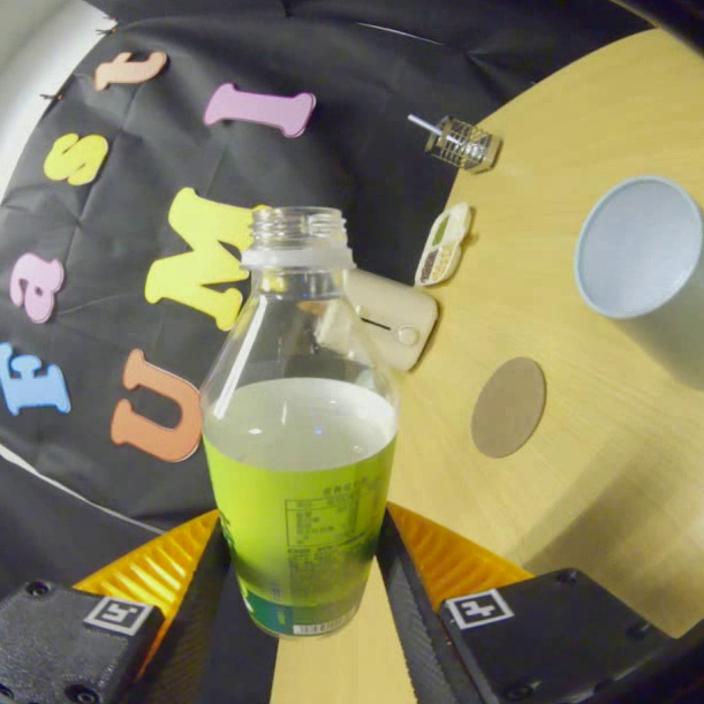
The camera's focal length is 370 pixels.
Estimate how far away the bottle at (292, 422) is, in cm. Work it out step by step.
Real size ≈ 5.5 cm
Edges: (203, 422), (396, 422)
Size in pixels = 396 - 203 = 193 px
Distance from the camera = focal length × real size / size in pixels = 370 × 5.5 / 193 = 10.5 cm
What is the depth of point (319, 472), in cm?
9.4
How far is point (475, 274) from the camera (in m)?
0.483
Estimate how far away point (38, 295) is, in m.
0.859
